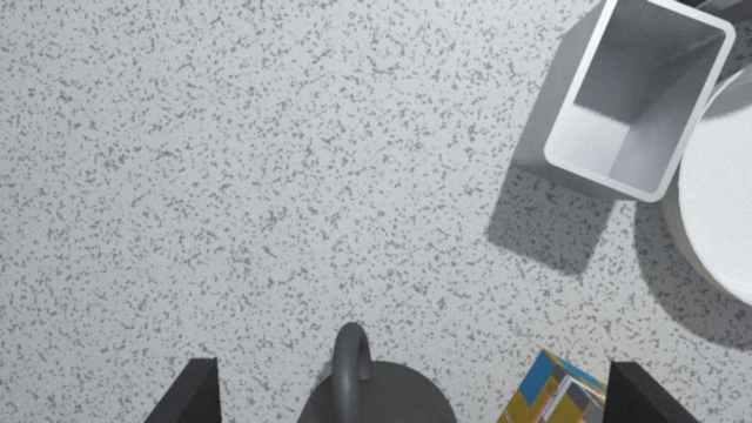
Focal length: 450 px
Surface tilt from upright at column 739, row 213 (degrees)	90 deg
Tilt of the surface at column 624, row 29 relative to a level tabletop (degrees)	90 deg
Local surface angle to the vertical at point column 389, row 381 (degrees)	1 deg
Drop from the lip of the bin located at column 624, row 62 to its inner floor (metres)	0.048m
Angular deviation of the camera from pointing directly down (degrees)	5 deg
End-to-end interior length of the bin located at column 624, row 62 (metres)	0.067m
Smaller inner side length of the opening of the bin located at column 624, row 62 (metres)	0.043m
